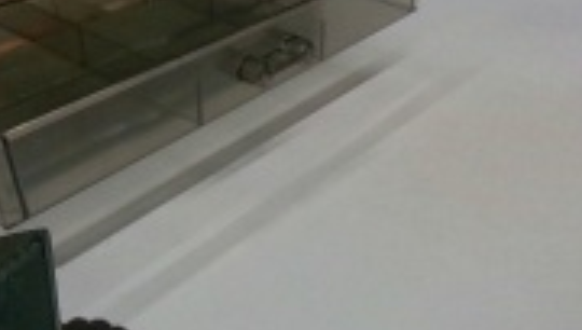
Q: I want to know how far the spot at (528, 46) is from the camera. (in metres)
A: I'd estimate 0.398 m.
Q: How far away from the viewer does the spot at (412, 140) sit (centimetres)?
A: 31.6 cm or so.
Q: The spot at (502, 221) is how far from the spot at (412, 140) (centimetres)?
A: Close to 6.7 cm.
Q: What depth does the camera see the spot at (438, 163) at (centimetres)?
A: Around 30.0 cm.
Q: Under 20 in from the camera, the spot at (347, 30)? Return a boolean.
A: true
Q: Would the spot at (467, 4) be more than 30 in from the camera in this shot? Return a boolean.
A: false
